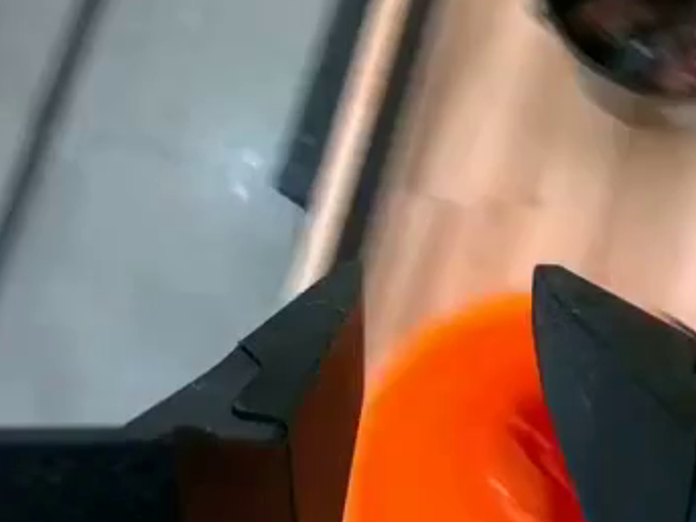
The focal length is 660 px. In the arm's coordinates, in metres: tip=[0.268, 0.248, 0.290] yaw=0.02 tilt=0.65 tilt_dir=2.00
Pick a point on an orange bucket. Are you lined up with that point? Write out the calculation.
Orange bucket: at (459, 466)
Where the gripper would land, going straight down: (556, 324)
Error right in the picture ~ -0.055 m
Error up in the picture ~ -0.076 m
Picture right, in the arm's axes = (cos(yaw), sin(yaw)) = (cos(0.02), sin(0.02)) = (1.000, 0.020)
Picture up, in the arm's axes = (-sin(yaw), cos(yaw)) = (-0.020, 1.000)
Move = error right * picture right + error up * picture up = -0.055 * (1.000, 0.020) + (-0.076) * (-0.020, 1.000) = (-0.053, -0.077) m
New position = tip + move = (0.268, 0.248) + (-0.053, -0.077) = (0.215, 0.171) m
Distance to move = sqrt((-0.053)**2 + (-0.077)**2) = 0.093 m
Lined up (within 0.02 m)? 0.093 >= 0.02, so no
